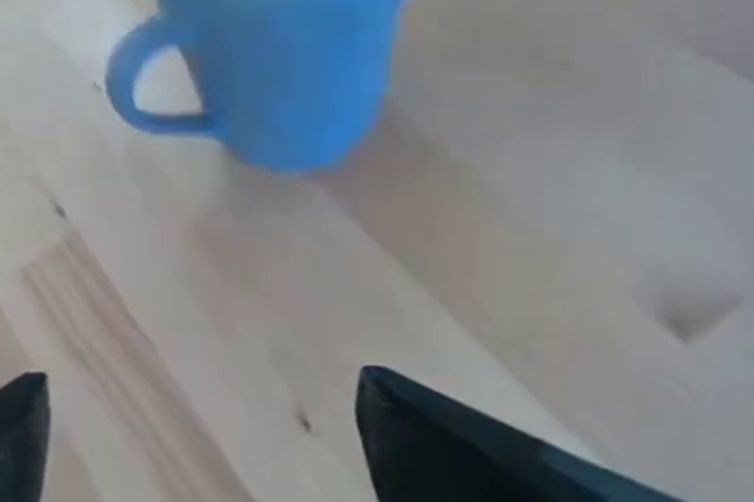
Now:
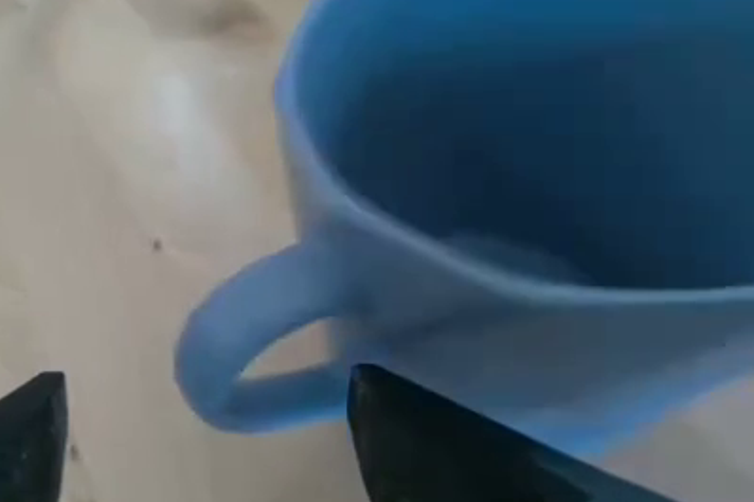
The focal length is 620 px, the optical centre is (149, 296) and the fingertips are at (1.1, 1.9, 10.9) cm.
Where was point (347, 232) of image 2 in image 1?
out of view
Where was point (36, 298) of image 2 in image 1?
[22, 134]
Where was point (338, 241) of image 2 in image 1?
[175, 8]
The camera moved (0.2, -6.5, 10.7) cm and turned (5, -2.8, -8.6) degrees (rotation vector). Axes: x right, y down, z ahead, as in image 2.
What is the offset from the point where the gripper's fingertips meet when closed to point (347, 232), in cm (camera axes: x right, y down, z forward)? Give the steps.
Match in image 1: out of view, so can't triangulate
Depth by eye ≈ 9.1 cm
Right of the camera = (x - centre x) * depth / focal length = (347 - 149) * 9.1 / 620 = 2.9 cm
Down from the camera = (y - centre y) * depth / focal length = (232 - 296) * 9.1 / 620 = -0.9 cm
Offset = (right, down, depth) - fingertips = (2.9, -0.9, 9.1) - (1.1, 1.9, 10.9) = (1.8, -2.8, -1.8) cm
Between the fingers? no
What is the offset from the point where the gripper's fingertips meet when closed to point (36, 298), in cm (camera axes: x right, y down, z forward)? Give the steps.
Match in image 1: (22, 134)
Lens distortion: small
With the camera's turn undone = (22, 134) rotated by (-5, 2.8, 8.6) degrees = (76, 177)
Parallax in y = 177 - 298 = -121 px
Pixels from centre = 177 - 296 = -119 px
Depth = (focal length * move down - pixels from centre * move ahead) / parallax = (620 * (-6.5) - (-119) * 10.7) / (-121) = (-4030 - (-1273.3)) / (-121) = -2756.7 / (-121) = 22.8 cm
Right of the camera = (x - centre x) * depth / focal length = (36 - 149) * 22.8 / 620 = -4.2 cm
Down from the camera = (y - centre y) * depth / focal length = (298 - 296) * 22.8 / 620 = 0.1 cm
Offset = (right, down, depth) - fingertips = (-4.2, 0.1, 22.8) - (1.1, 1.9, 10.9) = (-5.3, -1.8, 11.9) cm
Between the fingers? no
